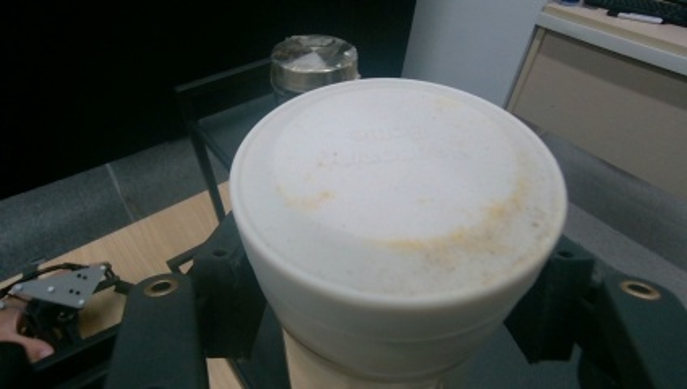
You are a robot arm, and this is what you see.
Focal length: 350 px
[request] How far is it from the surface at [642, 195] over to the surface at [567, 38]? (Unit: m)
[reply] 0.89 m
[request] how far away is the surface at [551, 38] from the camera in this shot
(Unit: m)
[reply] 1.26 m
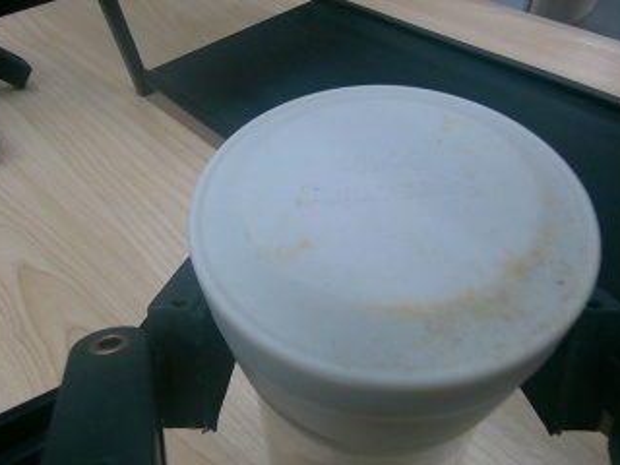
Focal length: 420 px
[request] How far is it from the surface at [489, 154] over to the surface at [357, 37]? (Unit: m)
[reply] 0.31 m
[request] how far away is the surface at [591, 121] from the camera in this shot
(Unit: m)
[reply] 0.26 m
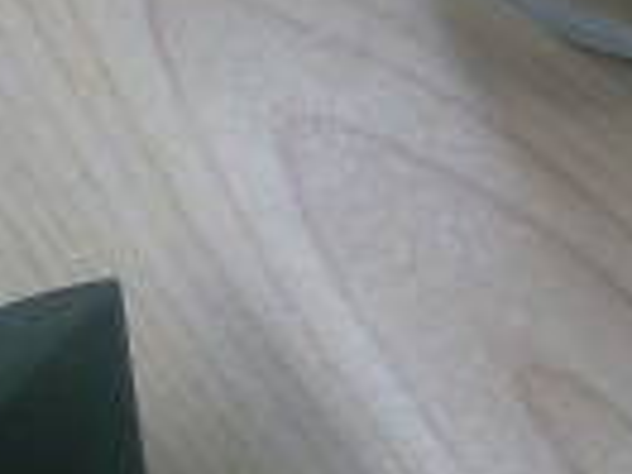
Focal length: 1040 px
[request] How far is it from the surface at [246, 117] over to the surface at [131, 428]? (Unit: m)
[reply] 0.04 m
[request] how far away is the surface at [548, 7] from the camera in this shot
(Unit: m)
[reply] 0.11 m
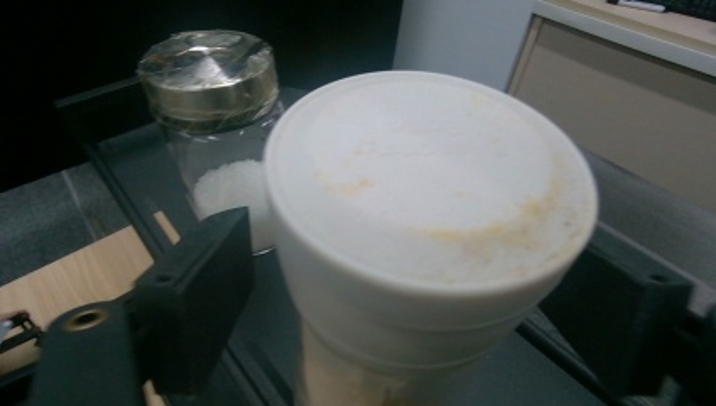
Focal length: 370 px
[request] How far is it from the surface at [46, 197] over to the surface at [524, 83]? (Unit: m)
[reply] 1.93 m
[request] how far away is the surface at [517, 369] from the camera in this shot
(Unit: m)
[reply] 0.16 m
